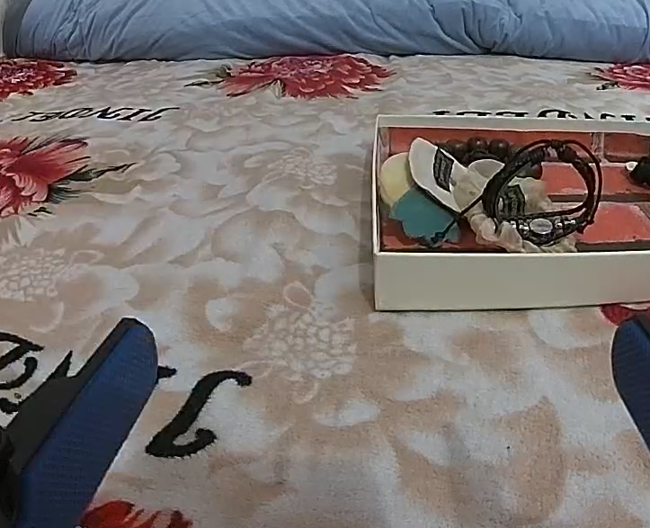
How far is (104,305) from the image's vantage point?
301mm

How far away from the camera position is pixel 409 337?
27.5 cm

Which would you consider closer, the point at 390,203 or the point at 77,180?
the point at 390,203

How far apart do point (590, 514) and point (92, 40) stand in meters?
1.077

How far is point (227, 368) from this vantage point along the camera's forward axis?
25.8 cm

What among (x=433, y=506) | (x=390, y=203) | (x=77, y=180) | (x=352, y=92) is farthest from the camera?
(x=352, y=92)

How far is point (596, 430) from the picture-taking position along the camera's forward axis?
0.208m

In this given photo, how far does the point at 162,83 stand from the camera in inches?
30.78

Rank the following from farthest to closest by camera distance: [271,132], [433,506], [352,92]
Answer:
[352,92] > [271,132] > [433,506]

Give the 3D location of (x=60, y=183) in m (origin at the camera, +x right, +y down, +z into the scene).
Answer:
(-0.234, -0.061, 0.447)

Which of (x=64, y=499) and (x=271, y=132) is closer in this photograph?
(x=64, y=499)

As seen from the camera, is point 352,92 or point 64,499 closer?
point 64,499

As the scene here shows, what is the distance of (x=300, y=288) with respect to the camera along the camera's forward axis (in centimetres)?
31.3

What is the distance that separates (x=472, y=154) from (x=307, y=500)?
33.9 cm

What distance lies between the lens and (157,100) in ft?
2.273

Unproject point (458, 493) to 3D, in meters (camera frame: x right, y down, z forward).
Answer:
(0.047, 0.088, 0.192)

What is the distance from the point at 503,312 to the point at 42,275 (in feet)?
0.914

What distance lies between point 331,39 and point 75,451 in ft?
2.948

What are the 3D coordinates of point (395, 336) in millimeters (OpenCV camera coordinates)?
(34, 37, 276)

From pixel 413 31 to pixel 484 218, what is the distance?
25.77 inches

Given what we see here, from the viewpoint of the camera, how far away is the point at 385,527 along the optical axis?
0.180 meters

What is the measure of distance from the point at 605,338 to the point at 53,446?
0.260m

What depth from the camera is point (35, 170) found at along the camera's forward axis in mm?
476
